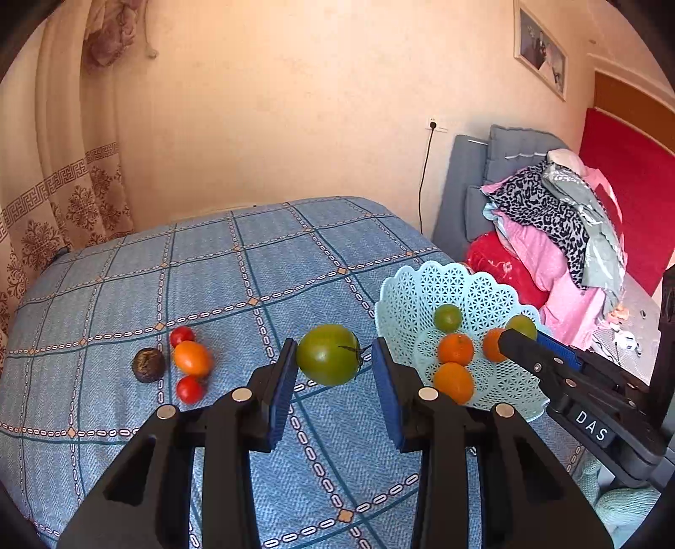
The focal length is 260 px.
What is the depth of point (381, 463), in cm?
17.5
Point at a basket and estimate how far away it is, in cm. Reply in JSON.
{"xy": [411, 296], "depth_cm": 29.2}
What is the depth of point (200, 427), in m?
0.066
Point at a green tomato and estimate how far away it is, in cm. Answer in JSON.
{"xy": [329, 353], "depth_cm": 10.7}
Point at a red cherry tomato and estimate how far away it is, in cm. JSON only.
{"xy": [188, 390], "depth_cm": 19.2}
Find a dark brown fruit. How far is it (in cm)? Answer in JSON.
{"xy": [148, 365], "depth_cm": 20.0}
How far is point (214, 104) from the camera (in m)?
0.766
